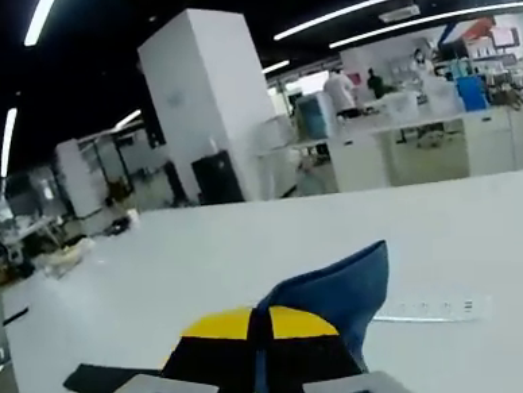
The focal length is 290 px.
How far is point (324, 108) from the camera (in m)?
2.25
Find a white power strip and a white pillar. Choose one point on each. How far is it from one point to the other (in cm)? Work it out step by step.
White power strip: pixel (432, 309), depth ≈ 38.0 cm
White pillar: pixel (201, 61), depth ≈ 276.7 cm
Gap across the image ≈ 174.7 cm
Depth gap = 276.7 − 38.0 = 238.7 cm
Total distance = √(gap across the image² + depth gap²) = √(174.7² + 238.7²) = 295.8 cm
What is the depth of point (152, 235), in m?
1.29
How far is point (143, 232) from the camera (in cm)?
138.0
